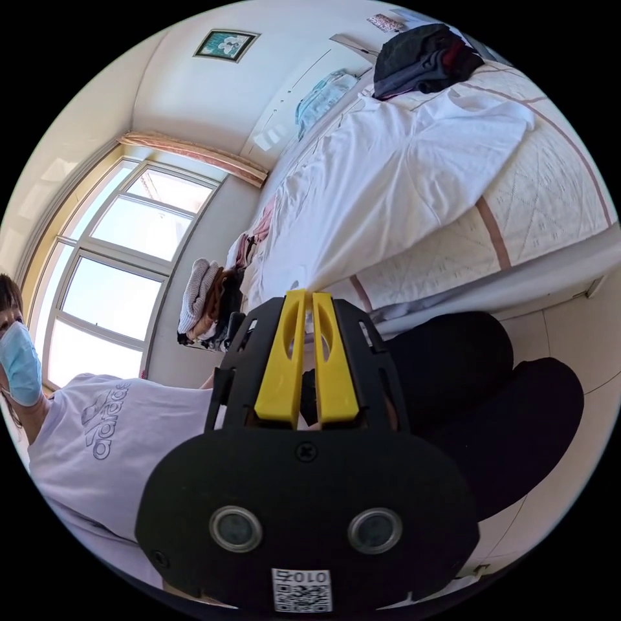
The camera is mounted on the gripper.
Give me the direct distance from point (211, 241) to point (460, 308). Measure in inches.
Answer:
They're about 73.1 inches apart.
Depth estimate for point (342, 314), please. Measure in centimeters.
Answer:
It's about 9.9 centimeters away.
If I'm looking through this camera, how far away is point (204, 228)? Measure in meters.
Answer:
Approximately 1.472 meters.
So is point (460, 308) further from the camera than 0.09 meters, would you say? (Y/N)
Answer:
Y
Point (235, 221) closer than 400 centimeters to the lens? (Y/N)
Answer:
Y
